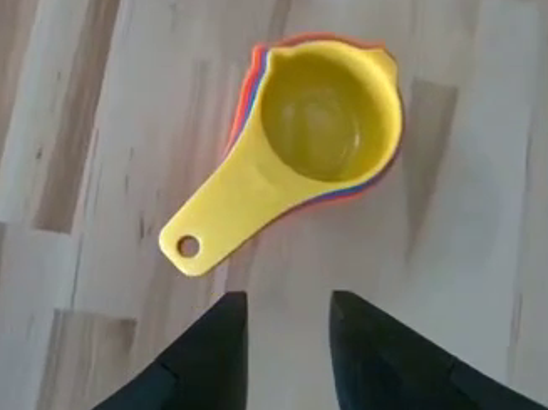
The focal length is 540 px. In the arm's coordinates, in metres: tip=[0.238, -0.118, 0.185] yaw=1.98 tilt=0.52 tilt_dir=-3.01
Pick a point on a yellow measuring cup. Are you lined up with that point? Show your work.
Yellow measuring cup: at (314, 143)
Where the gripper would land: (209, 312)
Offset right in the picture: about 0.052 m
Offset up in the picture: about 0.090 m
Picture right, in the arm's axes = (cos(yaw), sin(yaw)) = (cos(1.98), sin(1.98)) = (-0.398, 0.917)
Picture up, in the arm's axes = (-sin(yaw), cos(yaw)) = (-0.917, -0.398)
Move = offset right * picture right + offset up * picture up = 0.052 * (-0.398, 0.917) + 0.090 * (-0.917, -0.398) = (-0.103, 0.012) m
Goal = tip + move = (0.238, -0.118) + (-0.103, 0.012) = (0.135, -0.106) m
Distance to move = sqrt((-0.103)^2 + 0.012^2) = 0.104 m
Lined up (within 0.02 m)? 0.104 >= 0.02, so no
